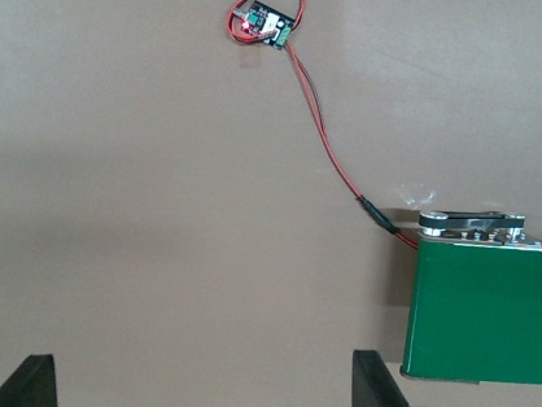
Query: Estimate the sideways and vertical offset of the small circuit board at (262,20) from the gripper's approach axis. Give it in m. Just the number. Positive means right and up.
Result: [0.035, 0.193]
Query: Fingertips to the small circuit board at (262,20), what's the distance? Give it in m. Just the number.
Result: 0.434
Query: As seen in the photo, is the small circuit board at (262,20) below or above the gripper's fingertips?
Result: above
